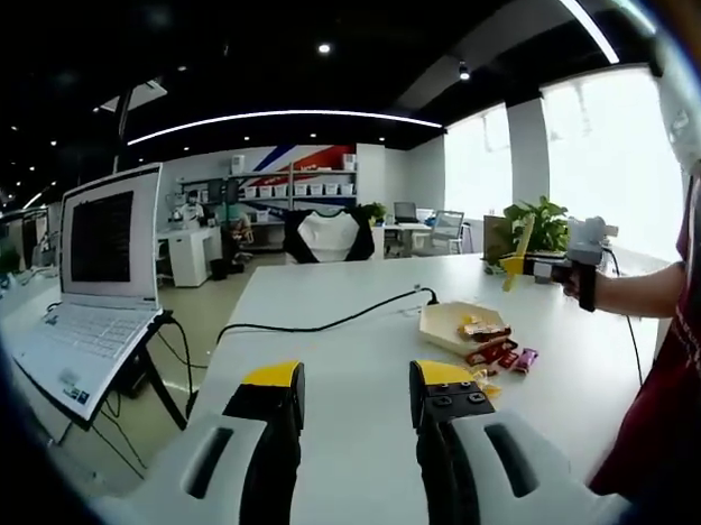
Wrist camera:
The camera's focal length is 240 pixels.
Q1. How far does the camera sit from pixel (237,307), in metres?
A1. That's 0.602 m.

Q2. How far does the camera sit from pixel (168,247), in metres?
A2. That's 2.505 m.

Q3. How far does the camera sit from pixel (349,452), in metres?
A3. That's 0.210 m.

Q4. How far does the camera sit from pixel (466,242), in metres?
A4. That's 3.199 m.

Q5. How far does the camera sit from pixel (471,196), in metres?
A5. That's 3.285 m.

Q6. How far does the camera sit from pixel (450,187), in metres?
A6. That's 3.792 m.

